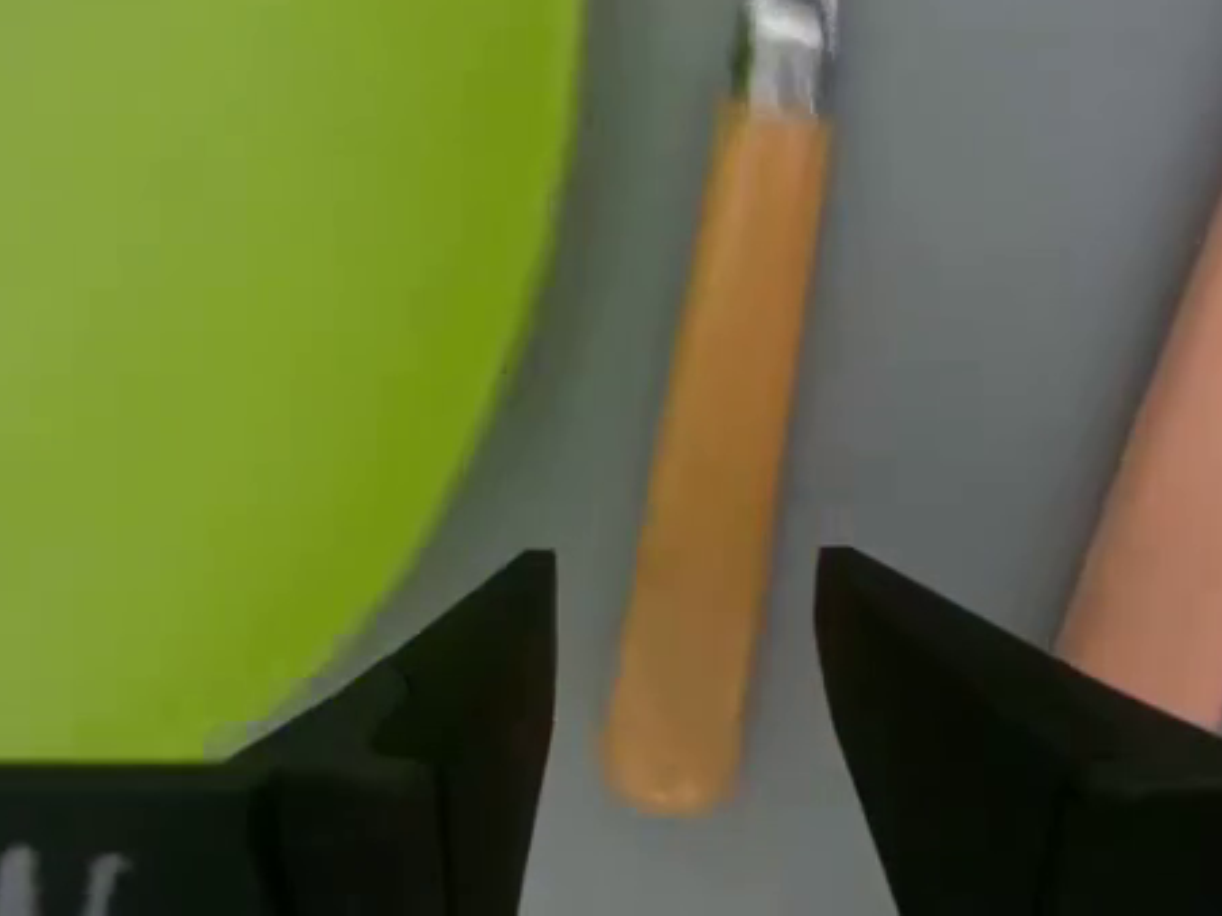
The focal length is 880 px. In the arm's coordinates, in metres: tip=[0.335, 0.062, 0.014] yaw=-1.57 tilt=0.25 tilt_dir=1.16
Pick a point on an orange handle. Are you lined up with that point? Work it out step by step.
Orange handle: at (1155, 621)
Where the gripper would land: (693, 549)
Error right in the image ≈ 0.057 m
Error up in the image ≈ -0.004 m
Image right, in the arm's axes = (cos(yaw), sin(yaw)) = (cos(-1.57), sin(-1.57)) = (0.001, -1.000)
Image up, in the arm's axes = (-sin(yaw), cos(yaw)) = (1.000, 0.001)
Move = error right × image right + error up × image up = 0.057 × (0.001, -1.000) + (-0.004) × (1.000, 0.001) = (-0.004, -0.057) m
Goal = tip + move = (0.335, 0.062) + (-0.004, -0.057) = (0.331, 0.005) m
Distance to move = √((-0.004)² + (-0.057)²) = 0.057 m
Lined up (within 0.02 m)? 0.057 ≥ 0.02, so no
